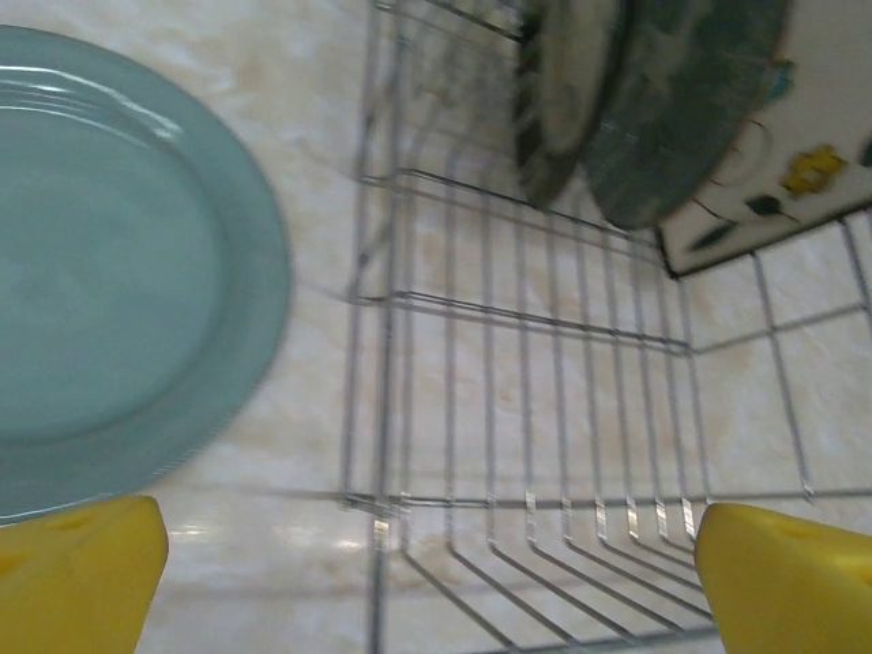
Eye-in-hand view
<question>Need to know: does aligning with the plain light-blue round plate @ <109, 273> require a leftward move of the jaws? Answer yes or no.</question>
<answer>Yes</answer>
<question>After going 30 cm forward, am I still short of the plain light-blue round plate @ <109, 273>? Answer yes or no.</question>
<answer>No</answer>
